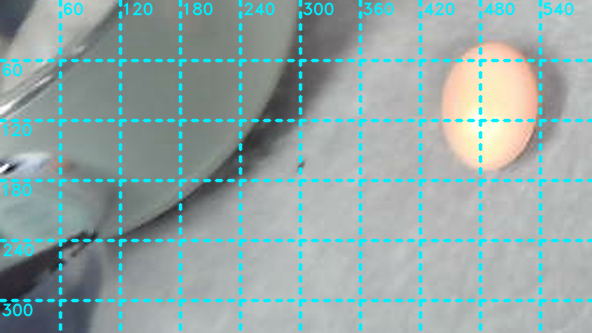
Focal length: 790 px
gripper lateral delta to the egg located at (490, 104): right: 4.2 cm
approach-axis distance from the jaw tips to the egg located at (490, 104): 20.0 cm
